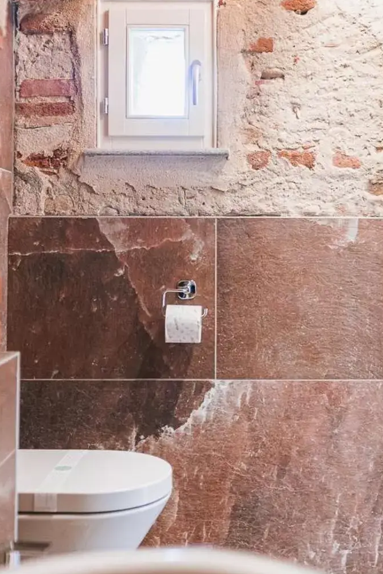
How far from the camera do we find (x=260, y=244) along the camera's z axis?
2.34m

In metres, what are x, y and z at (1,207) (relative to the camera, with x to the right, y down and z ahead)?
(-0.58, -0.24, 2.32)

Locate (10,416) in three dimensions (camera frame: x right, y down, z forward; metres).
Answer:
(-0.28, 0.20, 1.16)

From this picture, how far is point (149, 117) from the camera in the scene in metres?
2.37

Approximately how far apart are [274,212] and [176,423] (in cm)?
73

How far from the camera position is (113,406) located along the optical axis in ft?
7.63

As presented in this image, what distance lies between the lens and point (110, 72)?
94.2 inches

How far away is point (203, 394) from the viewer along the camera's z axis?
7.58ft

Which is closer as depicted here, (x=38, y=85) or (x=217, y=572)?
(x=217, y=572)

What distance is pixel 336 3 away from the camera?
2367mm

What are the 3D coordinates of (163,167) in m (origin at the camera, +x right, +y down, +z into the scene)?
(-0.09, -0.37, 2.38)

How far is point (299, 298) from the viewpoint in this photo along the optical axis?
2333mm

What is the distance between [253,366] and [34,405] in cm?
69

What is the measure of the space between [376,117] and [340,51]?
235mm

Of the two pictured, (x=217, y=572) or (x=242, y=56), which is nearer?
(x=217, y=572)

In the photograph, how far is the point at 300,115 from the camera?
2.36m

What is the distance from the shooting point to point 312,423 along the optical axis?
230cm

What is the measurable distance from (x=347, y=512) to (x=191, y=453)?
520 millimetres

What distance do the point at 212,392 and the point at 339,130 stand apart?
2.98 feet

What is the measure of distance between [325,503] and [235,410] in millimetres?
404
